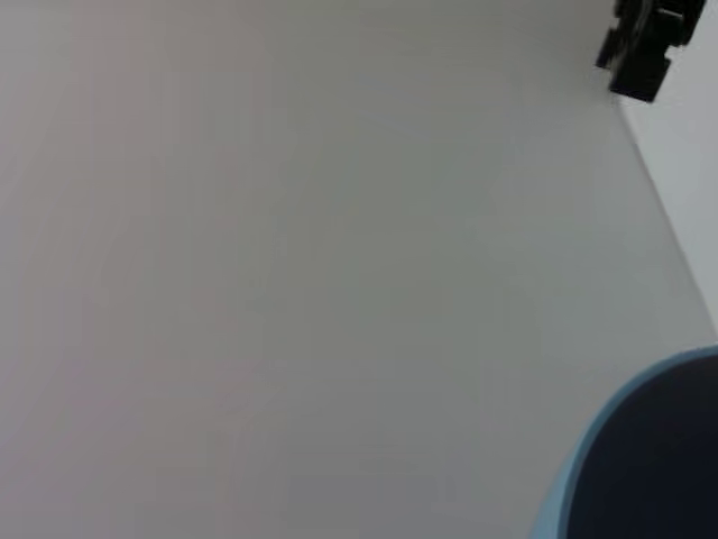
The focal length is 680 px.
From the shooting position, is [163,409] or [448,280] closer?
[163,409]

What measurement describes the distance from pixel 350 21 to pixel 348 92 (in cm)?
12.2

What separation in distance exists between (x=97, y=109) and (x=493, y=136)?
1.195 feet

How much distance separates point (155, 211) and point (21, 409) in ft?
0.590

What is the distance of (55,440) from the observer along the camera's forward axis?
1.386ft

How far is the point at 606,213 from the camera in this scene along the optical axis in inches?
24.05

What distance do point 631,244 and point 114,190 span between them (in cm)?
43.1

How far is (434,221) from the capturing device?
0.579 m

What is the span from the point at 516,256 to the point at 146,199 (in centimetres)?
30.4

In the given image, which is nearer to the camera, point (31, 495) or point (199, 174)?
point (31, 495)

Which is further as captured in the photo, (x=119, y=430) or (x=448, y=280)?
(x=448, y=280)

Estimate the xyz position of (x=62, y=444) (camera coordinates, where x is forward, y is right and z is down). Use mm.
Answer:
(421, -176, 105)

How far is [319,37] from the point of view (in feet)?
2.359

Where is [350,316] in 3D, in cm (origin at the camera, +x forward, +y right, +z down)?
(50.5, -0.1, 3.2)

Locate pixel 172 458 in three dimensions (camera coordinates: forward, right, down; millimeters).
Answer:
(422, -110, 114)

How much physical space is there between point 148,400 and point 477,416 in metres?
0.218

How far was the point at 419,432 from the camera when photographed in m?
0.454

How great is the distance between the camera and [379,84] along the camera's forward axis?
0.685 meters

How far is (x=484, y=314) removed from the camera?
522mm

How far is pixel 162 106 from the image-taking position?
0.618 metres

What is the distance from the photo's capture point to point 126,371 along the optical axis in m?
0.455
